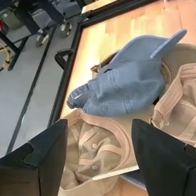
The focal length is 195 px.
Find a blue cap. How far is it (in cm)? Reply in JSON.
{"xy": [128, 83], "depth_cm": 34.2}
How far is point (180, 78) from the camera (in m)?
0.347
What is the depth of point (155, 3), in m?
0.636
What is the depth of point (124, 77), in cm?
34.3
